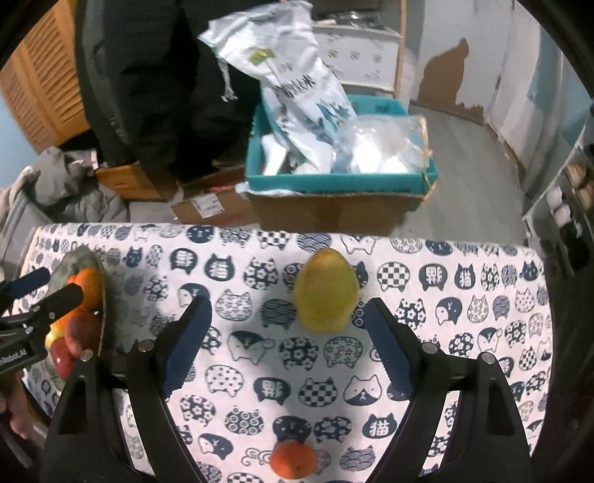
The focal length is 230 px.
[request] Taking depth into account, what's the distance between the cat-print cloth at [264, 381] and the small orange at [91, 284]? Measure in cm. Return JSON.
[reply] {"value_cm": 26.8}
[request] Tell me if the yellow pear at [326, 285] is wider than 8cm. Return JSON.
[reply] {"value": false}
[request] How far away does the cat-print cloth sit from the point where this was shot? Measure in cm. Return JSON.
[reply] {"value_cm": 20.9}
